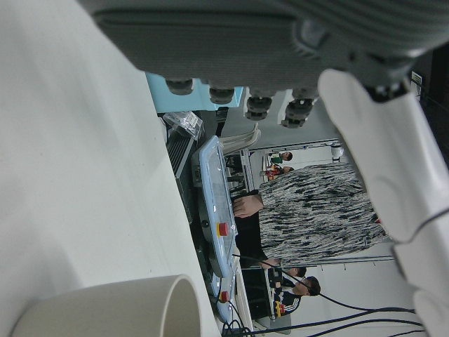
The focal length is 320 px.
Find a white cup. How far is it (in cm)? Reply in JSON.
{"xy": [158, 307], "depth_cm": 17.9}
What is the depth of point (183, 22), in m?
0.073
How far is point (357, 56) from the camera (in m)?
0.072
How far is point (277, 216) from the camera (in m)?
1.547
